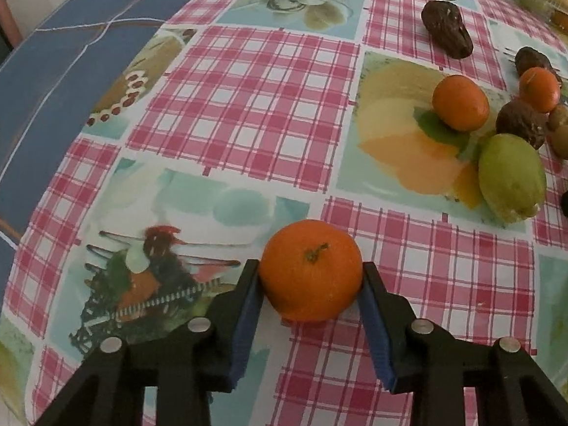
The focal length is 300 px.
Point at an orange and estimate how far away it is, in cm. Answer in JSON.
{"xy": [312, 270], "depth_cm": 9.5}
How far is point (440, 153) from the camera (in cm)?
15.6
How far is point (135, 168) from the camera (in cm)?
14.5
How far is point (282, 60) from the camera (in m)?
0.186
